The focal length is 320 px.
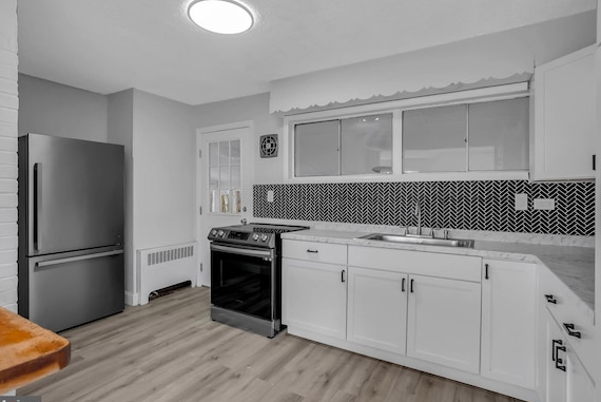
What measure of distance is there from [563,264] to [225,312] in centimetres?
262

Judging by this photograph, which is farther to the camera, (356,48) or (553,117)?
(356,48)

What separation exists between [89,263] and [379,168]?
290 cm

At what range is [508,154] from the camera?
2.46 meters

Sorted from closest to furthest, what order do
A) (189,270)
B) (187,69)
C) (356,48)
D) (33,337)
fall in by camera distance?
(33,337)
(356,48)
(187,69)
(189,270)

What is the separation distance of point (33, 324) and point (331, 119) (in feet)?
9.18

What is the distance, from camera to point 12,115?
61.2 inches

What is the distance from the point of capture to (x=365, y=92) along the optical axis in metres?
2.69

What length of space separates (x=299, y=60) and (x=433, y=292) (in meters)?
2.12

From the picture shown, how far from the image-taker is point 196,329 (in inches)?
115

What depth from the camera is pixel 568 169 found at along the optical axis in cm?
182

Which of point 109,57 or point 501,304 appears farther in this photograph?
point 109,57

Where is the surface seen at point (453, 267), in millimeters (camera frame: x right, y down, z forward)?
(1009, 435, 2067)

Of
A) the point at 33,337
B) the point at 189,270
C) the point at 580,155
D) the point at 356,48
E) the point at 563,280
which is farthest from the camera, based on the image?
the point at 189,270

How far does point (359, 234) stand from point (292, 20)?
5.76ft

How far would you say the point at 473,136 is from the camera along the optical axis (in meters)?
2.58

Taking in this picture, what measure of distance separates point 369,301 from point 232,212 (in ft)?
7.17

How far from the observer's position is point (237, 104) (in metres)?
3.85

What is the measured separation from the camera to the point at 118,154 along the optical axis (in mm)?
3258

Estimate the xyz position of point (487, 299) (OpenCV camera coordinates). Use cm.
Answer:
(117, 61, 197)

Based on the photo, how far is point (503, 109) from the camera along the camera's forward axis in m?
2.46

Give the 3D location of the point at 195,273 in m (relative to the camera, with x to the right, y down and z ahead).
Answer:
(-1.38, 0.95, 4.21)

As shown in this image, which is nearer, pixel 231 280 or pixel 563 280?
pixel 563 280
